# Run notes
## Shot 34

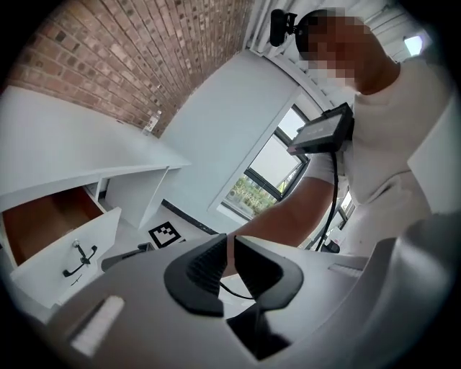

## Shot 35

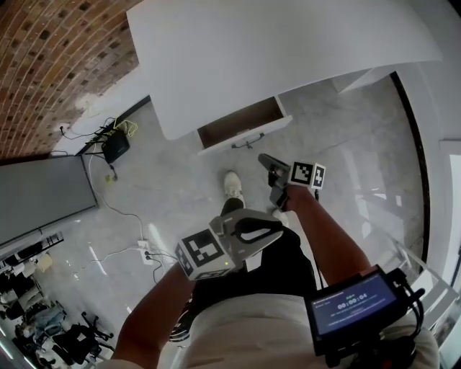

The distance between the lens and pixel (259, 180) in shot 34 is 173 cm.
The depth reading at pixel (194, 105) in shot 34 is 119 cm.
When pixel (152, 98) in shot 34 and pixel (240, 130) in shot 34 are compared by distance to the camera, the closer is pixel (152, 98) in shot 34.
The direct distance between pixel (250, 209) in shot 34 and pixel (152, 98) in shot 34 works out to 200 cm.
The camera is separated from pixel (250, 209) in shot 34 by 187 cm.
